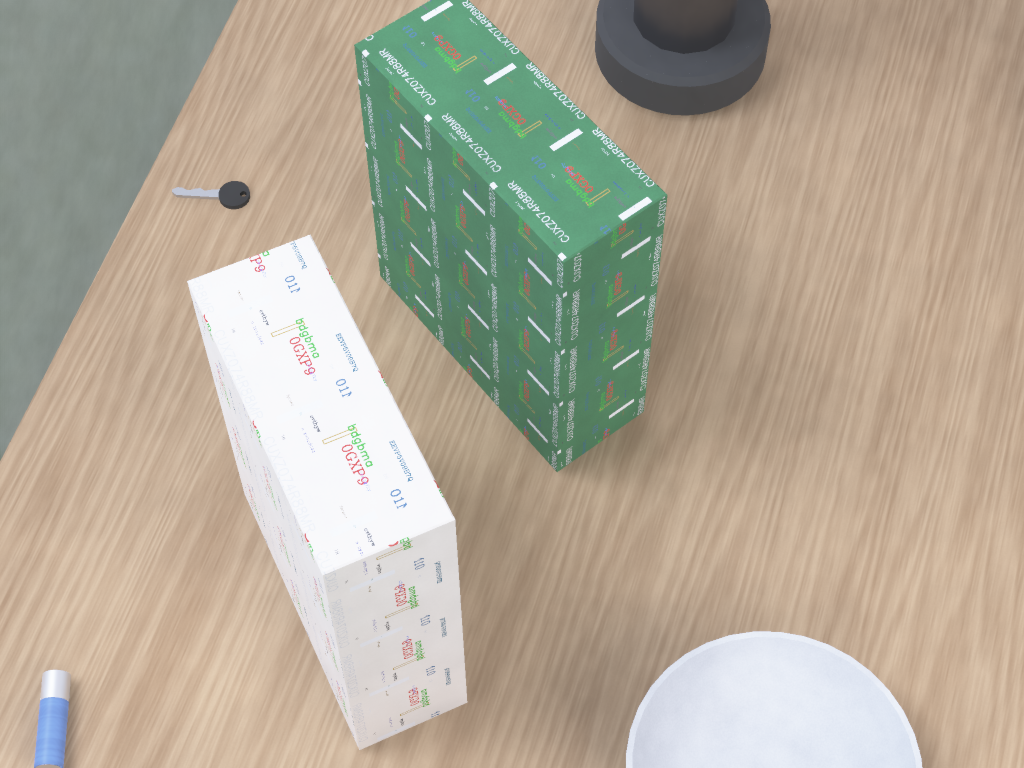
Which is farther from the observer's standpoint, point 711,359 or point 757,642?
point 711,359

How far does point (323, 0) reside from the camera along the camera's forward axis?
121.4cm

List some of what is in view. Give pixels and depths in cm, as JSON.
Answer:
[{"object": "battery", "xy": [52, 719], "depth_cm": 95.3}, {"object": "box", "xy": [337, 488], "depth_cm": 80.1}]

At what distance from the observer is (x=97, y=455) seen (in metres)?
1.046

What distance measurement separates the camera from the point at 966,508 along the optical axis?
3.370 feet

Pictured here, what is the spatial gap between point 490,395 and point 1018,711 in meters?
0.325

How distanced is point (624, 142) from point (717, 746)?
38.5 cm

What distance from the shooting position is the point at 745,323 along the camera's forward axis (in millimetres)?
1088

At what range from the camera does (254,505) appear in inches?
39.19

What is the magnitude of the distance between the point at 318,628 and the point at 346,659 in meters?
0.051

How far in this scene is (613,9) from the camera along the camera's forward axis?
3.815ft

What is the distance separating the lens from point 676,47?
3.745ft

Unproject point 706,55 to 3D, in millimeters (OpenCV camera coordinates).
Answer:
(116, -197, 1144)

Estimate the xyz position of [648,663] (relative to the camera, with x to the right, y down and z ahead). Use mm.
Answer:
(70, 144, 983)

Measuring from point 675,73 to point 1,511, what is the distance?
1.519 feet

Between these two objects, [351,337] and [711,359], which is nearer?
[351,337]

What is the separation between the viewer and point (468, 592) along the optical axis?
100.3cm

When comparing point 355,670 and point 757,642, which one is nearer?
point 355,670
